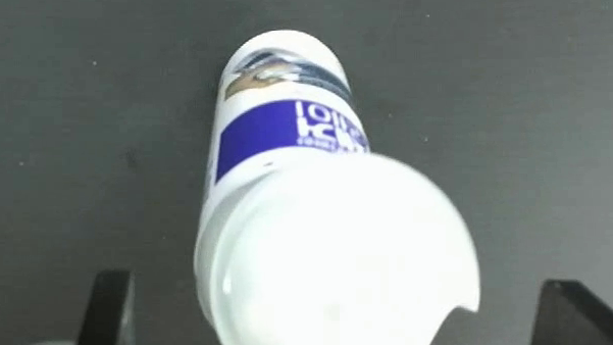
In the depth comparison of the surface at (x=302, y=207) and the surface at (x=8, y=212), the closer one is the surface at (x=302, y=207).
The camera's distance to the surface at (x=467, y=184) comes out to 39.7 cm.
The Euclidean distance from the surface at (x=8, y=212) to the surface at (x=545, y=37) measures 28.2 cm.
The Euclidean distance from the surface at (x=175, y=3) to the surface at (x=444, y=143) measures 14.9 cm.
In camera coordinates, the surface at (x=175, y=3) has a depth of 34.9 cm.
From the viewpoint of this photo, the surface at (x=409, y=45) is 36.5 cm away.
